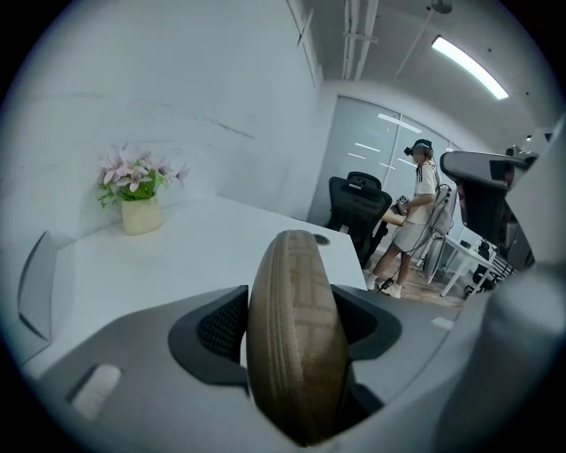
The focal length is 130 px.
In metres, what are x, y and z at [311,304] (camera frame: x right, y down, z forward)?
(0.015, 0.044, 0.067)

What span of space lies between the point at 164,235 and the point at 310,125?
2075 mm

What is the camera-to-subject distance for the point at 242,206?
0.505 m

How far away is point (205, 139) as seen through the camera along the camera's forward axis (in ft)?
1.326

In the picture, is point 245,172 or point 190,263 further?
point 245,172

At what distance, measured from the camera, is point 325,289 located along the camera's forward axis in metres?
0.078

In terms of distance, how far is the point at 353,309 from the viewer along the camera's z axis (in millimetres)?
65

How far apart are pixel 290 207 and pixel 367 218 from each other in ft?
4.026

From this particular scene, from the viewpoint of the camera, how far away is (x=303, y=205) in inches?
87.38

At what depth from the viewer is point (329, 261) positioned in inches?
11.57

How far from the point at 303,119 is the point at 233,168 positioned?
121.8 centimetres

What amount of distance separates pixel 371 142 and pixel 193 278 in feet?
8.098

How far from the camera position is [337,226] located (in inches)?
44.11

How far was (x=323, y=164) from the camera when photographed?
195.2 cm

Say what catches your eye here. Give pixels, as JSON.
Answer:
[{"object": "case", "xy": [296, 337]}]

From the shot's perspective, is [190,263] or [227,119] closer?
[190,263]

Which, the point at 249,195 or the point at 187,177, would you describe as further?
the point at 249,195

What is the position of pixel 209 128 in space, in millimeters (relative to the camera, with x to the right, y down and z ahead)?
(-281, -360, 396)
